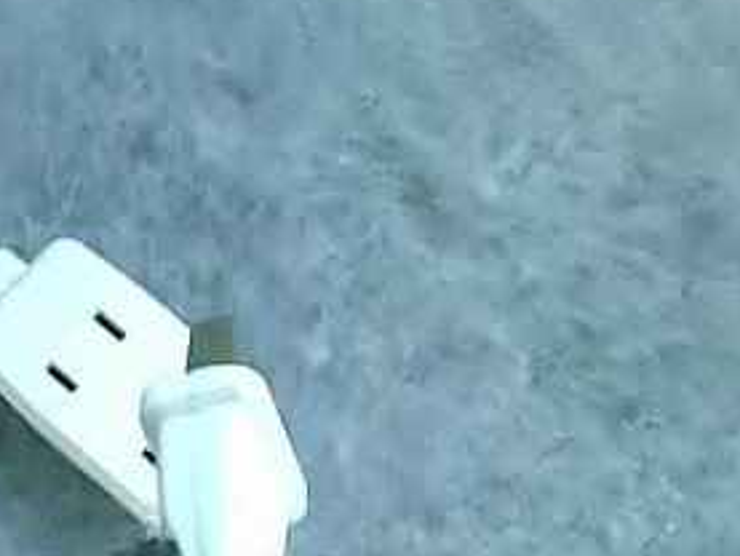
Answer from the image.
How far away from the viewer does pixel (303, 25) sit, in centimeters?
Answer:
Looks like 24.0 cm.
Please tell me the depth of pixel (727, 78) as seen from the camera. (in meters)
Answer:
Its depth is about 0.245 m.
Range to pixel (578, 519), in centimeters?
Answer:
The camera is 22.0 cm from pixel (578, 519).
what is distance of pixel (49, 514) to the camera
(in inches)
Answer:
8.3 in.
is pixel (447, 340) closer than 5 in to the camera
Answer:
No
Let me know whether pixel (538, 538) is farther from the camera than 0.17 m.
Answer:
Yes
